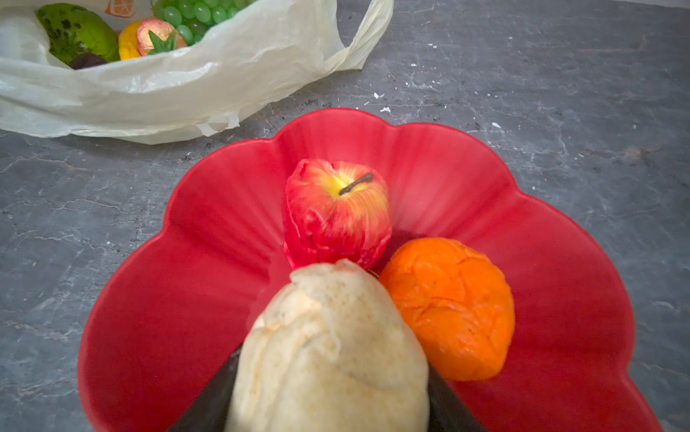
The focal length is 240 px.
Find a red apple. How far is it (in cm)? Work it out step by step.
Location: (336, 215)
Opposite edges: (283, 213), (389, 214)
Size in the image = √((389 − 283)² + (214 − 213)²) = 106 px
True size ≈ 5.8 cm
Depth = focal length × true size ÷ size in the image = 240 × 5.8 ÷ 106 = 13.1 cm
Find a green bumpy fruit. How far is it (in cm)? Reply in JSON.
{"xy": [80, 33], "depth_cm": 25.6}
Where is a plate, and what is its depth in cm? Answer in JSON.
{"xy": [178, 306], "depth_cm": 13.8}
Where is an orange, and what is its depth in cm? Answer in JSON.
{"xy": [449, 290], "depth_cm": 11.7}
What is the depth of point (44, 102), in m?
0.145
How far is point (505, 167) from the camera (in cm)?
15.3
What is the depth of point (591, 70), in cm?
28.9
